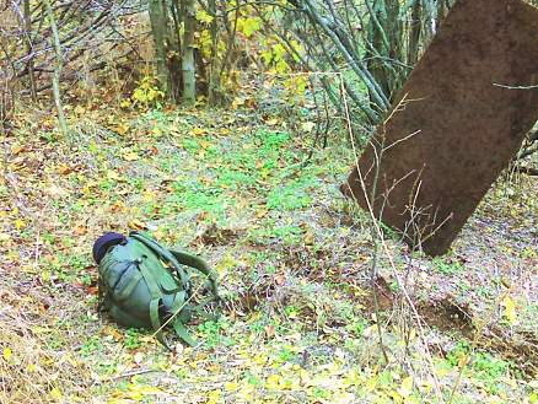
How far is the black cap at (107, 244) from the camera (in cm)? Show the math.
Edge pixels: (93, 259), (123, 234)
Actual size ≈ 21.2 cm
Apparent size = √((123 − 93)² + (259 − 234)²) = 39 px
Focal length ≈ 600 px
Distance = focal length × actual size ÷ apparent size = 600 × 21.2 ÷ 39 = 326.2 cm
